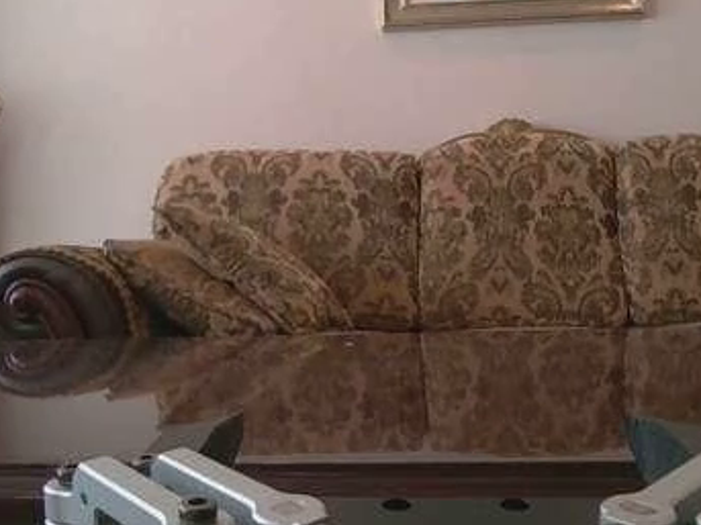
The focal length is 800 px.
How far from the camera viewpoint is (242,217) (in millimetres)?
2146

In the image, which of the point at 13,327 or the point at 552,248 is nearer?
the point at 13,327

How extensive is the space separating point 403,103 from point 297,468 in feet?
7.030

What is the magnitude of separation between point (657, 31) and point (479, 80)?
0.540m

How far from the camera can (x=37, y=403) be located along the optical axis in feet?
1.807

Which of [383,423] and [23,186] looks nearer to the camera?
[383,423]

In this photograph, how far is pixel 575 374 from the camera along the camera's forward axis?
561 mm

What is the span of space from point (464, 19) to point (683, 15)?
2.106ft

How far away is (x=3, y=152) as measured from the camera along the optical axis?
261.2 cm

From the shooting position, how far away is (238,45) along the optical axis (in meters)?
2.494

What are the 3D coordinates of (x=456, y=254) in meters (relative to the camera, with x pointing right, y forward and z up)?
(0.276, 2.055, 0.021)

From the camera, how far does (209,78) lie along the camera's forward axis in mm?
2508

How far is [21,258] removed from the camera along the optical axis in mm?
1635

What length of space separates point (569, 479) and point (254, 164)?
1.938 metres

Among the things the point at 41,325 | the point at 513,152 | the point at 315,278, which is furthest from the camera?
the point at 513,152

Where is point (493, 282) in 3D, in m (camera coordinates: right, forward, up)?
(0.364, 2.014, -0.052)

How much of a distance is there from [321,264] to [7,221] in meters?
1.151

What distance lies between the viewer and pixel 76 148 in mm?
2573

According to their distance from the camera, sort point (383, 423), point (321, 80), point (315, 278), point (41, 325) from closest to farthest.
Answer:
point (383, 423) < point (41, 325) < point (315, 278) < point (321, 80)

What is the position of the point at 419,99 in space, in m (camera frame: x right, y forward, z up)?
(0.212, 2.402, 0.495)

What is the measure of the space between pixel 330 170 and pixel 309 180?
0.202 feet

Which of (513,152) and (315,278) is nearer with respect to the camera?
(315,278)

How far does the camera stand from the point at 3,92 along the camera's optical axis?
261.6 cm
